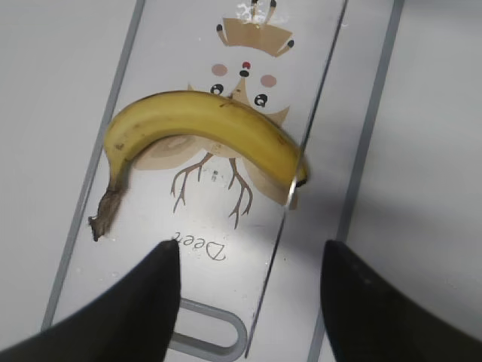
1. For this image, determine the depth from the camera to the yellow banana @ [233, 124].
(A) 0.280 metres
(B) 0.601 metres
A
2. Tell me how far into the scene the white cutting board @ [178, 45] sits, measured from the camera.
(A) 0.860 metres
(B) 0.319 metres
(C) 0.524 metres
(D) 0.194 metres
B
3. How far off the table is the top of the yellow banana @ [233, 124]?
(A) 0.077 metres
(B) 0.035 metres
B
